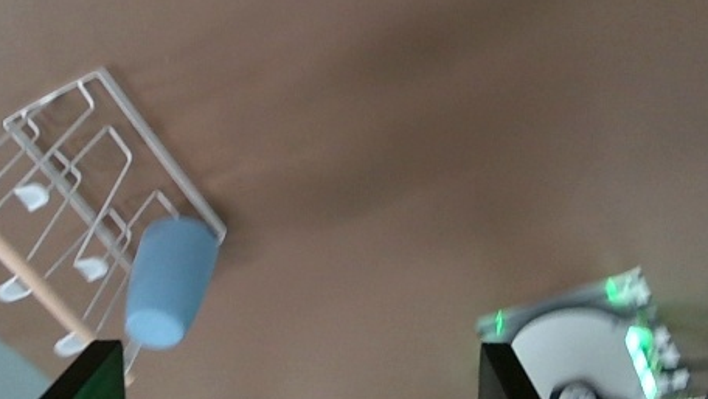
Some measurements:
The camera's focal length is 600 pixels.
the light-blue cup left/right of gripper - Left.
approach-axis distance from the jaw tips to the light-blue cup - 39 cm.
